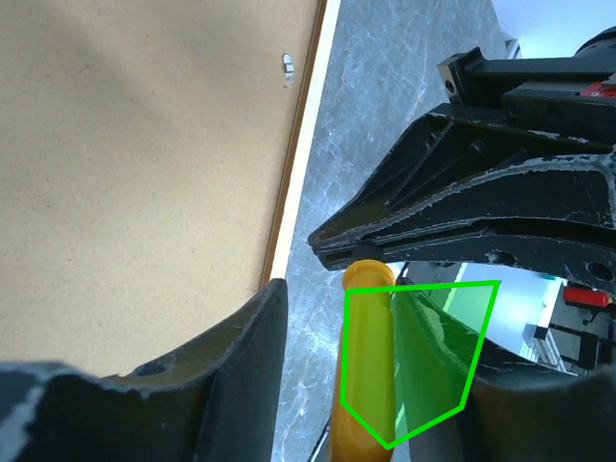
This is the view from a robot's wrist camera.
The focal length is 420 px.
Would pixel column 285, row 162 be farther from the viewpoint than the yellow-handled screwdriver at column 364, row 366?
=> yes
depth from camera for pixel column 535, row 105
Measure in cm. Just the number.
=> 12.4
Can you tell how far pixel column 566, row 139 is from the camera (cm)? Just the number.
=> 11.4
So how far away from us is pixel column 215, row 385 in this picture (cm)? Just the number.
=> 6.4
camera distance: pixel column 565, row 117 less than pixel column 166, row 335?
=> yes
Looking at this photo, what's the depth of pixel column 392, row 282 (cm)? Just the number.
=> 14.5
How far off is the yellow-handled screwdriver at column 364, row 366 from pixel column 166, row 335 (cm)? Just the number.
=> 21.9
